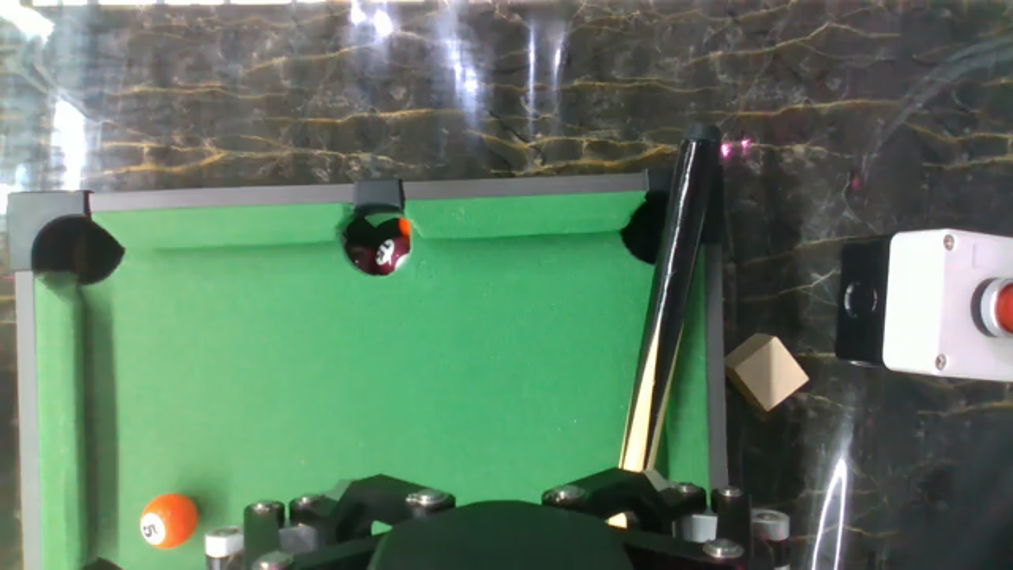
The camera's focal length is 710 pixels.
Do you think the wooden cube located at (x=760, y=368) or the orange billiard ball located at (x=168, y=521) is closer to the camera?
It's the orange billiard ball.
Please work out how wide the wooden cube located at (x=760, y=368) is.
Something like 34 mm.
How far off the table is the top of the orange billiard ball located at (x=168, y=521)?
It reaches 78 mm.
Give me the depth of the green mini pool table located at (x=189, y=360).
The green mini pool table located at (x=189, y=360) sits about 364 mm away.
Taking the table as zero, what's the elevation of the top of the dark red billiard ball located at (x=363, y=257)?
Its top is 42 mm up.
